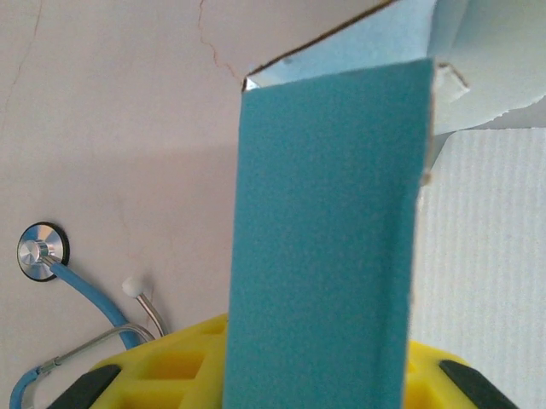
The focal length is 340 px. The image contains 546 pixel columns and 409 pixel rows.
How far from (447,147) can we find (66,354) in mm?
285

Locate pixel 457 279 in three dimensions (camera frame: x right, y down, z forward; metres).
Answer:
(0.082, 0.034, 0.149)

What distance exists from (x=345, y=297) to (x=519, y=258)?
139 mm

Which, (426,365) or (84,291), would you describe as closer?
(426,365)

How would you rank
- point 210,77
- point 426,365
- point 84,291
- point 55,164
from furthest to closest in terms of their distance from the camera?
point 55,164
point 84,291
point 210,77
point 426,365

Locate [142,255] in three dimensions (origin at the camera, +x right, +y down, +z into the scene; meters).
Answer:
(-0.087, 0.034, 0.224)

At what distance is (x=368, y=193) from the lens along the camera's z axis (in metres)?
0.039

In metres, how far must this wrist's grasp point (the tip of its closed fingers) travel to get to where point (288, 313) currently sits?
0.056

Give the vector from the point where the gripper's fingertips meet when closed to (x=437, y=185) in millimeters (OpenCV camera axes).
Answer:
(74, -43, 60)

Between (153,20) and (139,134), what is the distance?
0.259 feet

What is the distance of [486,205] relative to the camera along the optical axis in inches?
5.73

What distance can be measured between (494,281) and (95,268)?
24.6 cm

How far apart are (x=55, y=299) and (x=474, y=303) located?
282 millimetres

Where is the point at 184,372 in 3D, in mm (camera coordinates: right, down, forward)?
(-19, 37, 73)

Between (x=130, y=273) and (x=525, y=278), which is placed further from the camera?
(x=130, y=273)

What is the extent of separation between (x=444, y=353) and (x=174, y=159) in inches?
7.40

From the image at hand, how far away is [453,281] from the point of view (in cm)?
15.0

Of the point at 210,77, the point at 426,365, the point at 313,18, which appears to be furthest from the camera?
the point at 210,77

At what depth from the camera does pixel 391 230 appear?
0.037 meters

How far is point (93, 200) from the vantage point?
24.5 cm

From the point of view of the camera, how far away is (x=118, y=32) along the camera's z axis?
24.3 centimetres

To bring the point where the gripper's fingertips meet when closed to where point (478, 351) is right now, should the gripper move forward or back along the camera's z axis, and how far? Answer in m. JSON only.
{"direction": "forward", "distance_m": 0.051}

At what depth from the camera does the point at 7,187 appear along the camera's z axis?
0.290 metres

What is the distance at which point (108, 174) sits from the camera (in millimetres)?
240

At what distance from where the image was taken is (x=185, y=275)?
0.209m

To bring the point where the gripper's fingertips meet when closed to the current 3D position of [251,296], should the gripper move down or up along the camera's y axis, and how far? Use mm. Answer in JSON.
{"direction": "up", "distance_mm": 23}
